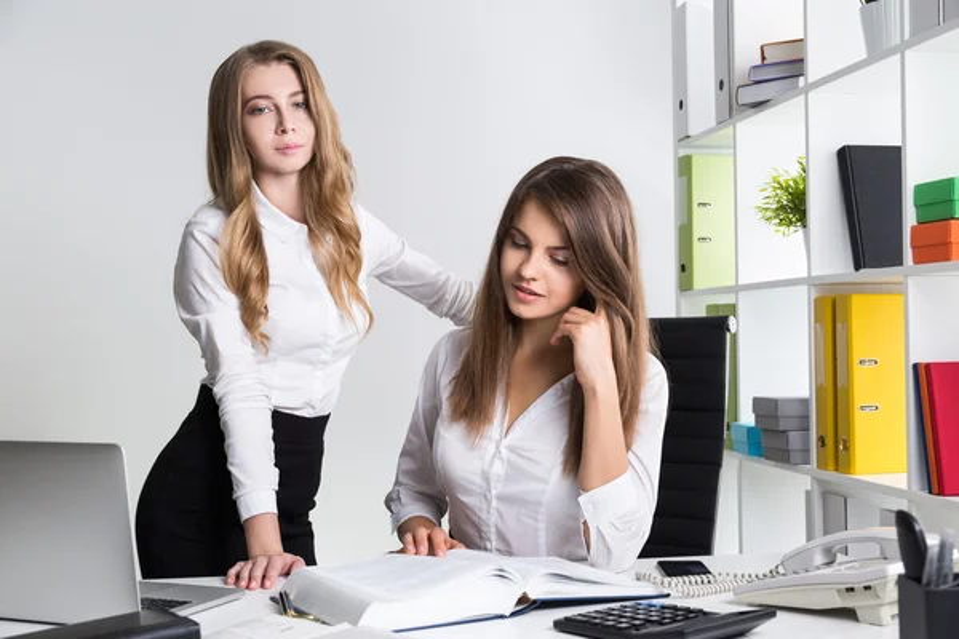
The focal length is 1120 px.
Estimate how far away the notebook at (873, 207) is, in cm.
271.3
